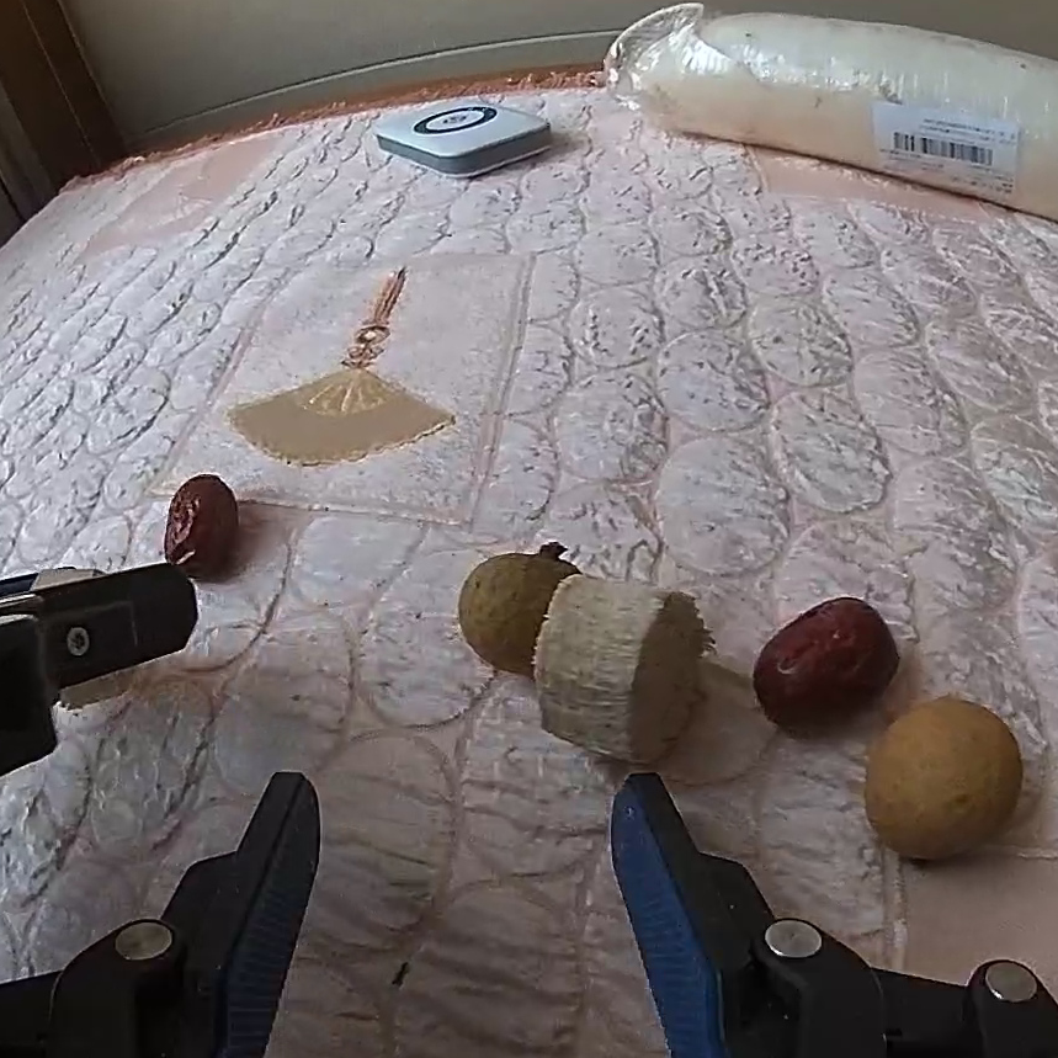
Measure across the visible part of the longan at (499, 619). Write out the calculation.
True size ≈ 2.3 cm
Opposite edges: (481, 660), (532, 551)
Size in pixels = sqrt((532 - 481)^2 + (660 - 551)^2) = 120 px
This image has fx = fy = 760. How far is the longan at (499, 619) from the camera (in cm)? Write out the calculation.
Depth = focal length * true size / size in pixels = 760 * 2.3 / 120 = 14.6 cm
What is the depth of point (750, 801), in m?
0.124
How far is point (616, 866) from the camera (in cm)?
11.4
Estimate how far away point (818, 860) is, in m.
0.114
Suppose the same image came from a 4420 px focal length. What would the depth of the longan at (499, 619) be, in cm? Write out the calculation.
Depth = focal length * true size / size in pixels = 4420 * 2.3 / 120 = 84.7 cm
